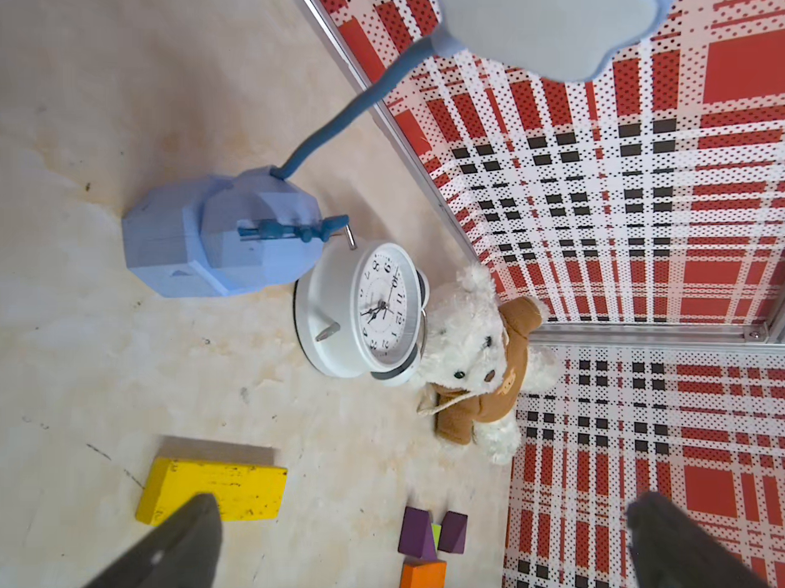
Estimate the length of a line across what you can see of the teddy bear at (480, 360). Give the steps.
Real size ≈ 19.1 cm
Opposite edges: (437, 434), (518, 298)
Size in the image = √((518 - 437)² + (434 - 298)²) = 158 px
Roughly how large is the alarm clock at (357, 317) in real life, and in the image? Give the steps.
Real size ≈ 10.2 cm
Opposite edges: (349, 377), (369, 242)
Size in the image = √((369 - 349)² + (377 - 242)²) = 136 px
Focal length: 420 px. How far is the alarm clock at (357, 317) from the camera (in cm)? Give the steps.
Distance = focal length · real size / size in the image = 420 · 10.2 / 136 = 31.5 cm
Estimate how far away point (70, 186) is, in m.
0.20
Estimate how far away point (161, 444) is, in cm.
23.2
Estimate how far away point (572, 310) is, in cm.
85.4
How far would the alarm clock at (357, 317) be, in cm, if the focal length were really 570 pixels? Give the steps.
Distance = focal length · real size / size in the image = 570 · 10.2 / 136 = 42.8 cm
